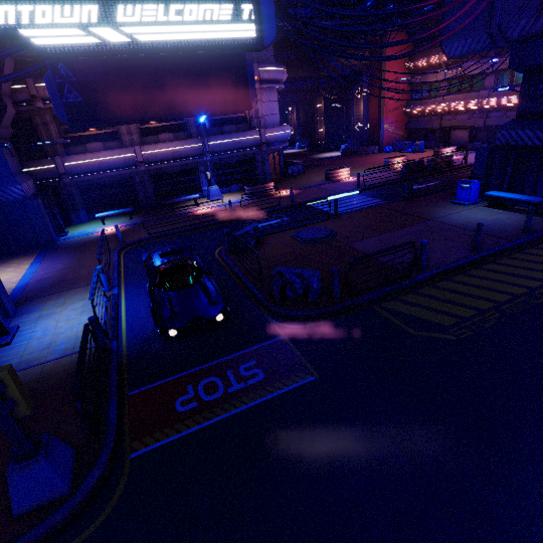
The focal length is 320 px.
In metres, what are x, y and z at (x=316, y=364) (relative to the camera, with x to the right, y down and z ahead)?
(1.10, 2.28, 8.01)

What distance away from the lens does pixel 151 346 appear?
370 inches

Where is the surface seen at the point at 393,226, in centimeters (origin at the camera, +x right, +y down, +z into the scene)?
(589, -218, 1558)

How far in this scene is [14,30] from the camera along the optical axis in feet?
11.4

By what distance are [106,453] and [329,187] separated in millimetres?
22656

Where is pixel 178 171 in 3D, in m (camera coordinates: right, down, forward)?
(-7.49, -8.06, 25.52)

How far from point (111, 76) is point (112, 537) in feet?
22.0

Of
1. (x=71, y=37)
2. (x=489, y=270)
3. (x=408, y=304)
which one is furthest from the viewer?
(x=489, y=270)

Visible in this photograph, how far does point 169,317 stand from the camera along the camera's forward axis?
29.2 ft

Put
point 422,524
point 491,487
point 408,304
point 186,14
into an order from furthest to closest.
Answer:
point 408,304 > point 491,487 > point 422,524 > point 186,14

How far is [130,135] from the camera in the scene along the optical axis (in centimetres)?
2287

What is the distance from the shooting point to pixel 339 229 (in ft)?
52.6

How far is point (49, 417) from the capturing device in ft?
23.4

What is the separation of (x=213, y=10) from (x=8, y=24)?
93.9 inches

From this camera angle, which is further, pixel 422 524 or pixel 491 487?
pixel 491 487

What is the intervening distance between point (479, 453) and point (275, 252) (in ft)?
33.0

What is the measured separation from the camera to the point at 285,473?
5.70 m

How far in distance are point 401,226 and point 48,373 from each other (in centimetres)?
1479

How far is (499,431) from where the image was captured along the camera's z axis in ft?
19.6

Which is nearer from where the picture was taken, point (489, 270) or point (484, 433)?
point (484, 433)

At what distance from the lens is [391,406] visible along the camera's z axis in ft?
22.0

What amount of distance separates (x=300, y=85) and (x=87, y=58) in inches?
1583

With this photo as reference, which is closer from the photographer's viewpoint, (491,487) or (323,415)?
(491,487)
